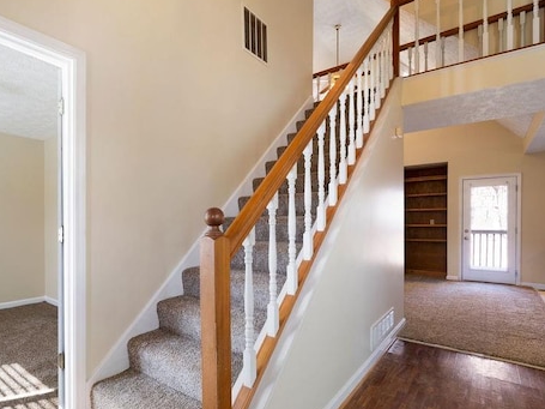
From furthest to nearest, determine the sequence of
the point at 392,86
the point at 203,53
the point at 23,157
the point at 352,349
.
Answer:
the point at 23,157, the point at 392,86, the point at 203,53, the point at 352,349

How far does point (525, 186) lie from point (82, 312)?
685 centimetres

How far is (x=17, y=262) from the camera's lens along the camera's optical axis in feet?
12.4

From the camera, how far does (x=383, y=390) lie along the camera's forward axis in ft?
6.87

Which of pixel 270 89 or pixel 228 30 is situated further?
pixel 270 89

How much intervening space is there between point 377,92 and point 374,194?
99 cm

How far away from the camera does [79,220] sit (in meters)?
1.52

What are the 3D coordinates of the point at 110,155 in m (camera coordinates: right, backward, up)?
(-0.96, -1.72, 0.29)

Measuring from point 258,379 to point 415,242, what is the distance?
6.49m

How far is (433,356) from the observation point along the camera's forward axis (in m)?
2.67

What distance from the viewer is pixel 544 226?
5.66 m

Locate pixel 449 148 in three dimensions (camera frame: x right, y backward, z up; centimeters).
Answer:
(333, -642, 105)

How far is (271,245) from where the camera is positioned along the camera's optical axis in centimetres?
138

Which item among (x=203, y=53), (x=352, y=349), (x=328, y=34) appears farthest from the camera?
(x=328, y=34)

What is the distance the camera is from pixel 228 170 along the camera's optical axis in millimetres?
2657

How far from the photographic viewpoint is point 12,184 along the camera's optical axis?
379 centimetres

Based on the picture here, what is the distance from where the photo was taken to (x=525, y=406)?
2021 mm

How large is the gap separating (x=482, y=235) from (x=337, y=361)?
5527 millimetres

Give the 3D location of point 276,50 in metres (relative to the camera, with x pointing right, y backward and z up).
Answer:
(0.01, -3.39, 1.62)

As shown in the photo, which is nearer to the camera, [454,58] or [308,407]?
[308,407]

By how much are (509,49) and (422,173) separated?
432 cm

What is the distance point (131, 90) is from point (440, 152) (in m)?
6.20

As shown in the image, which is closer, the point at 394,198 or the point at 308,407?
the point at 308,407
